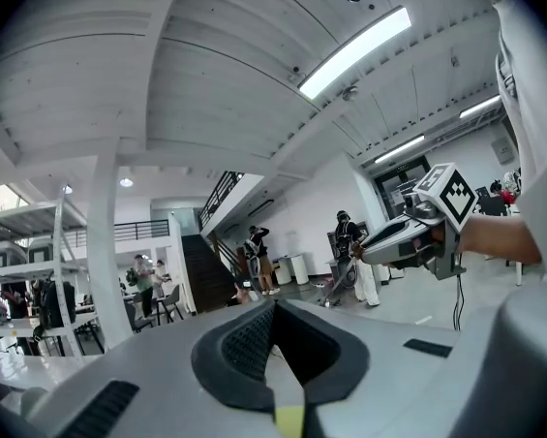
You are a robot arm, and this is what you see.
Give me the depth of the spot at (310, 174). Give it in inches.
133.5 inches

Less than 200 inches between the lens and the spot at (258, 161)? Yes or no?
Yes

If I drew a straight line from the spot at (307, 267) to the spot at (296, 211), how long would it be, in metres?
1.501 metres

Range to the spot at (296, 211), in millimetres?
3752 millimetres

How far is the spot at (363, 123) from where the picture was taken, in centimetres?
208.9 centimetres

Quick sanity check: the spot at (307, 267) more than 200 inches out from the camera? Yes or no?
No

